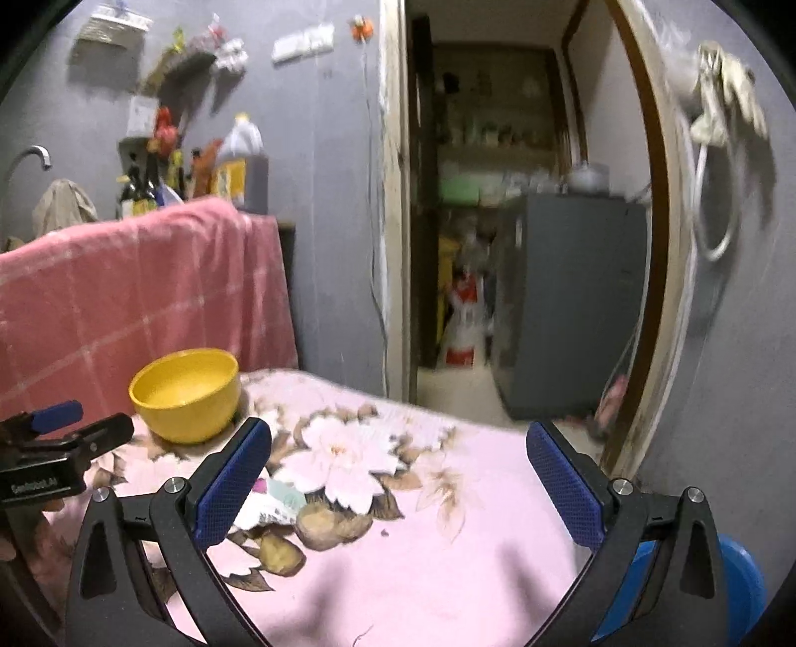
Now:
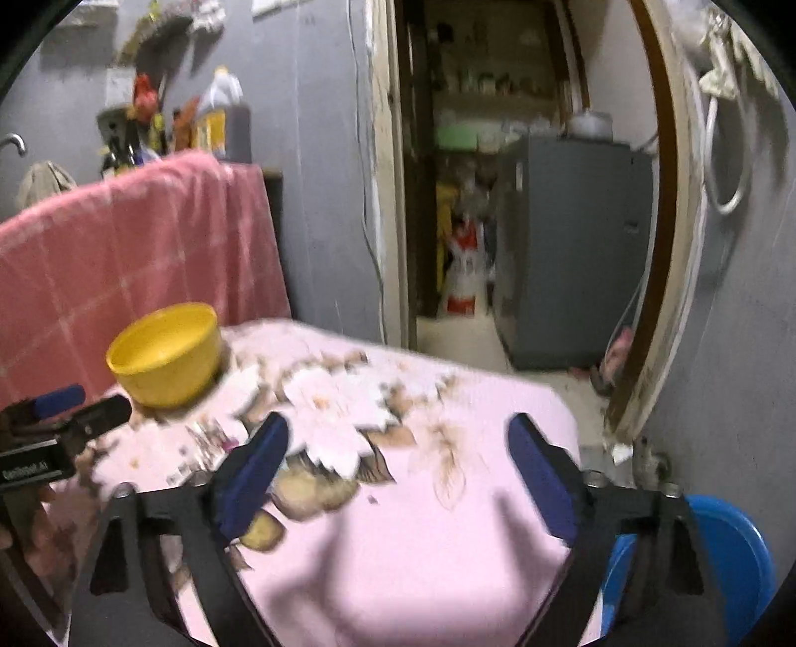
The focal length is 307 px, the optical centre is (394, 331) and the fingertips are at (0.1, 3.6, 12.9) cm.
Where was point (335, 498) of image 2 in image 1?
[351, 531]
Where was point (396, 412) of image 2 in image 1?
[404, 459]
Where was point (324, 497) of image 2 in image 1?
[341, 530]
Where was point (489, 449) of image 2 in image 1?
[486, 489]
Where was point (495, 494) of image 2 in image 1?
[491, 528]
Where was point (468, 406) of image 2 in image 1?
[467, 454]
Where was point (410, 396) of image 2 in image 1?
[416, 446]
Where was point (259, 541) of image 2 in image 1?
[281, 567]
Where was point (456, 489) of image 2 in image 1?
[457, 524]
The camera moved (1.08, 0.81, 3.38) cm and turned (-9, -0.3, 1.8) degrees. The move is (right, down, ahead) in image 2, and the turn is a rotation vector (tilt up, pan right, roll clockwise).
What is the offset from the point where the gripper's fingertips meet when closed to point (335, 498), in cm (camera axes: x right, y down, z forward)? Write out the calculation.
In image 1: (351, 531)
Lens distortion: too large to triangulate
Estimated depth ≈ 16.6 cm
Right of the camera ≈ -3.7 cm
Down from the camera ≈ 10.2 cm
Offset = (right, down, depth) − fingertips = (-3.7, 10.2, 16.6) − (0.1, 3.6, 12.9) = (-3.8, 6.6, 3.7) cm
Would closing now pinch that exact spot? no
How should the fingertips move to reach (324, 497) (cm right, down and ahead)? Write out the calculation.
In image 1: (341, 530)
Lens distortion: too large to triangulate
Estimated depth ≈ 16.6 cm
Right of the camera ≈ -4.4 cm
Down from the camera ≈ 10.2 cm
Offset = (right, down, depth) − fingertips = (-4.4, 10.2, 16.6) − (0.1, 3.6, 12.9) = (-4.5, 6.6, 3.7) cm
Would closing now pinch that exact spot? no
